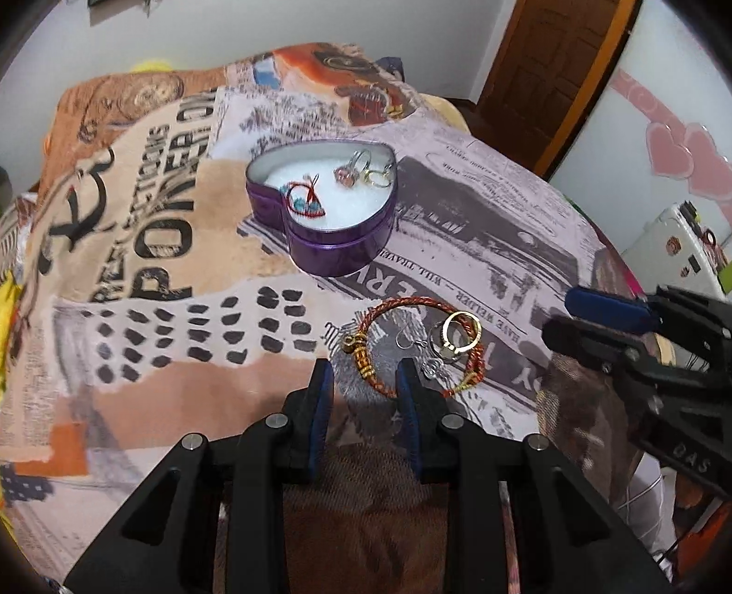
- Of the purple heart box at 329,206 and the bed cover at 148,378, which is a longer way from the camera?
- the purple heart box
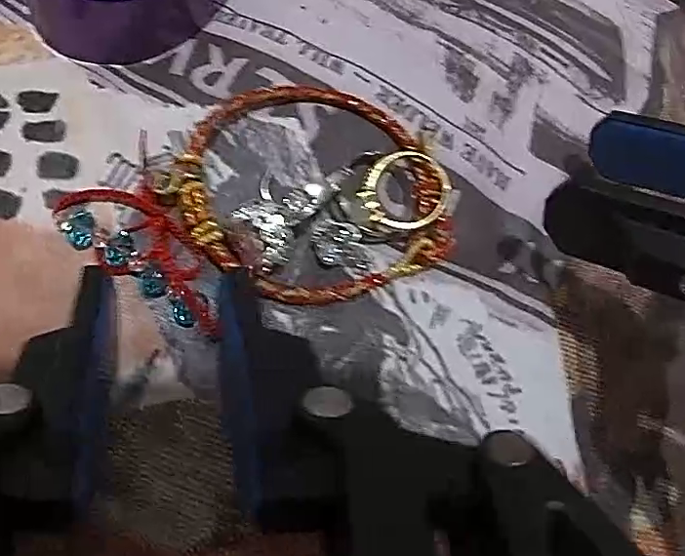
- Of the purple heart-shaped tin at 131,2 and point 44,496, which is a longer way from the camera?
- the purple heart-shaped tin at 131,2
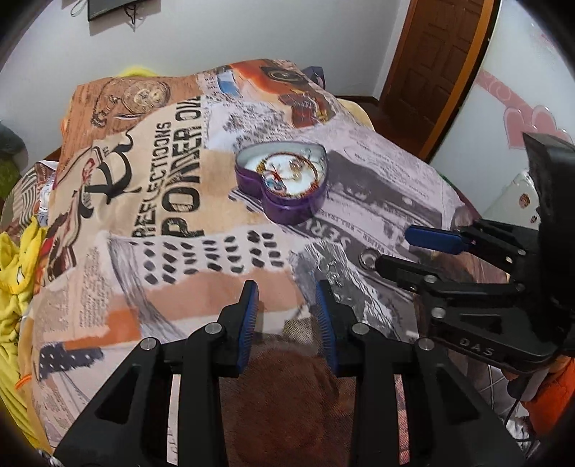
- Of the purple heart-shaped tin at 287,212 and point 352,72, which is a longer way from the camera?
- point 352,72
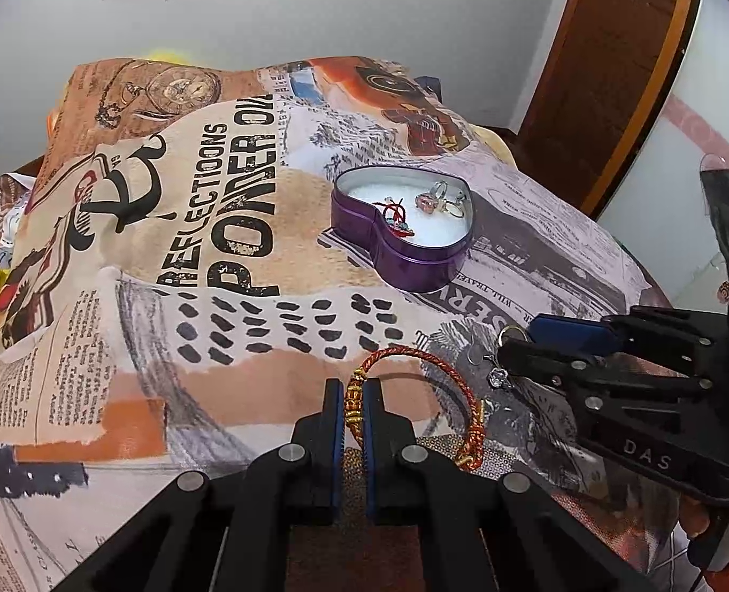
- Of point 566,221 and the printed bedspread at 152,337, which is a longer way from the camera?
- point 566,221
